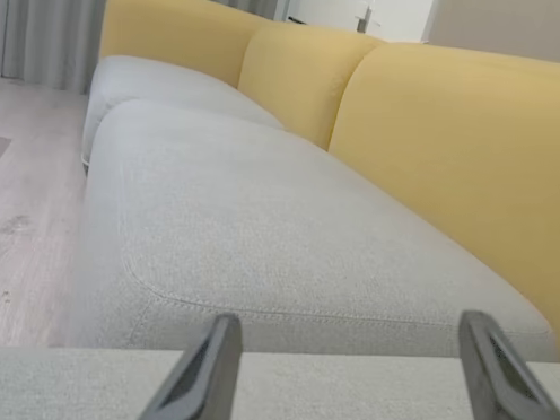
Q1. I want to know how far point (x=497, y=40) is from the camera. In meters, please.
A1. Point (x=497, y=40) sits about 1.482 m away.

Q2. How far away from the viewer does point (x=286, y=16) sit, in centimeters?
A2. I'd say 336.5 cm.

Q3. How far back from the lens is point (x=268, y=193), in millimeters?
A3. 772 mm, roughly.

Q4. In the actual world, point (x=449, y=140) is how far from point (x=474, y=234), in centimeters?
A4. I'd say 22.1 cm.

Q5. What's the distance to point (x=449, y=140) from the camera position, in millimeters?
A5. I'd estimate 1063 mm.

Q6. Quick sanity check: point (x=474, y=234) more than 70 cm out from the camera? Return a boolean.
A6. true

